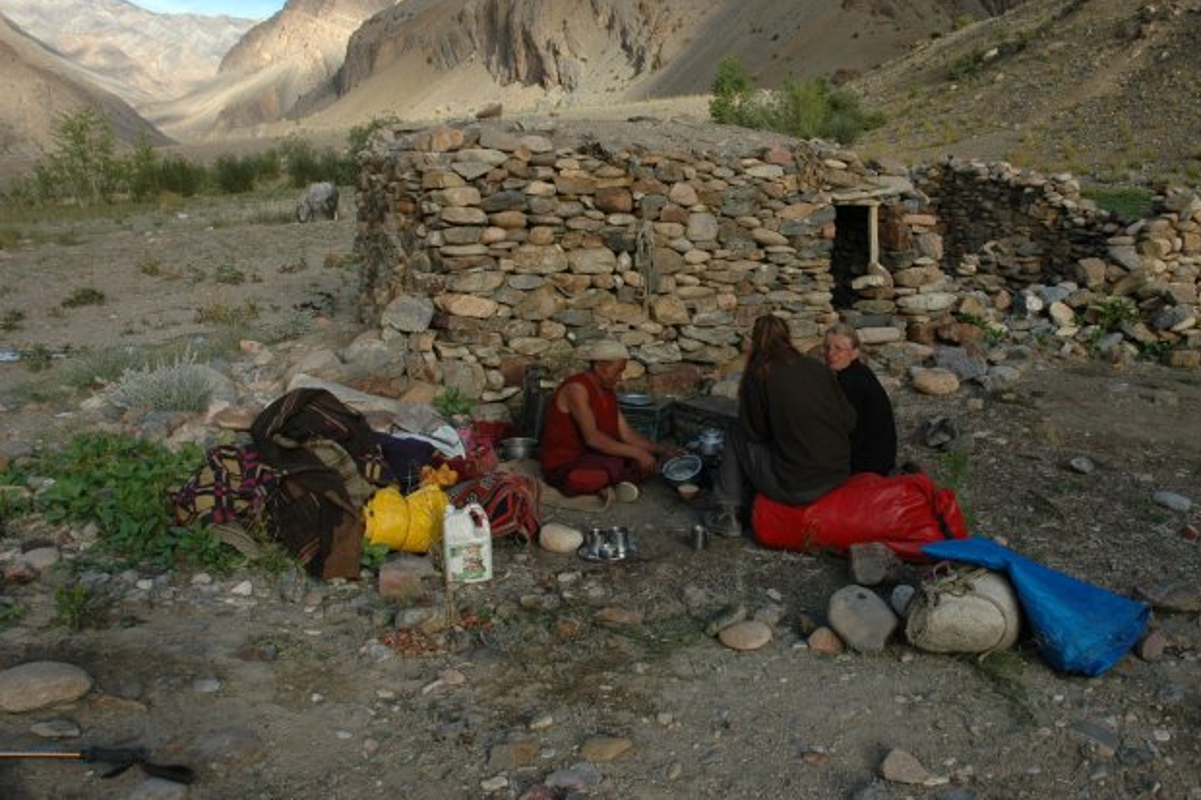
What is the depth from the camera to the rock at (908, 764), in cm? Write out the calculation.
Opposite edges: (881, 760), (930, 777)
Real size parallel to the image plane: about 13.6 cm
Apparent size = sqrt((930 - 881)^2 + (777 - 760)^2) = 52 px
Focal length: about 1040 px
Depth = focal length * real size / apparent size = 1040 * 13.6 / 52 = 272.0 cm
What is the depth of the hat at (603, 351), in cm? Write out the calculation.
Opposite edges: (583, 351), (628, 351)
Real size parallel to the image plane: about 21.8 cm
Apparent size = 628 - 583 = 45 px
Depth = focal length * real size / apparent size = 1040 * 21.8 / 45 = 503.8 cm
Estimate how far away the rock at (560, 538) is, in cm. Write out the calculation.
Opposite edges: (538, 538), (583, 538)
Real size parallel to the image plane: about 18.6 cm
Apparent size = 583 - 538 = 45 px
Depth = focal length * real size / apparent size = 1040 * 18.6 / 45 = 429.9 cm
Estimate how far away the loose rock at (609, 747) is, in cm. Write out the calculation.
Opposite edges: (582, 747), (632, 747)
Real size parallel to the image plane: about 13.6 cm
Apparent size = 632 - 582 = 50 px
Depth = focal length * real size / apparent size = 1040 * 13.6 / 50 = 282.9 cm
